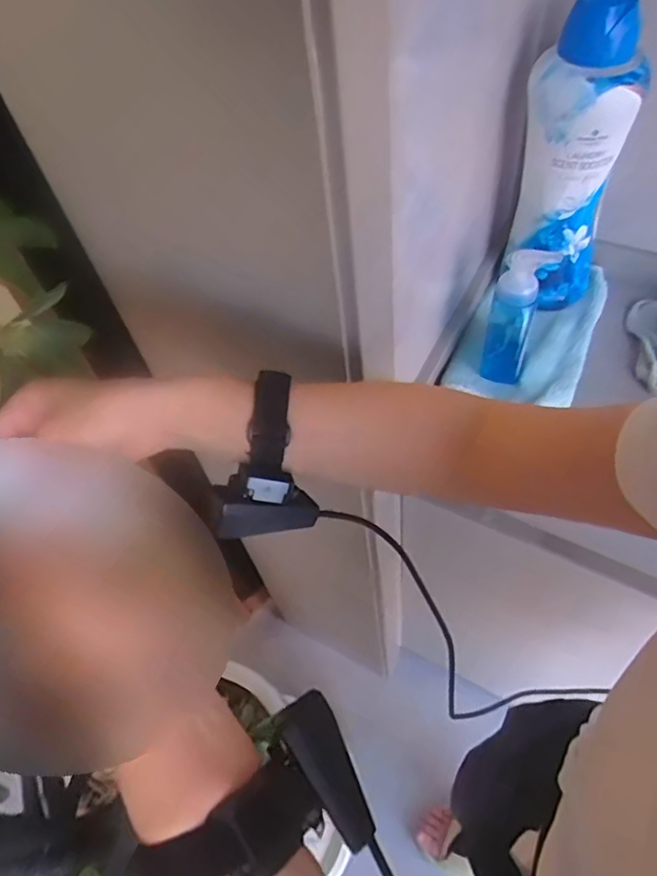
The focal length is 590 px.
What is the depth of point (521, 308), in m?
0.628
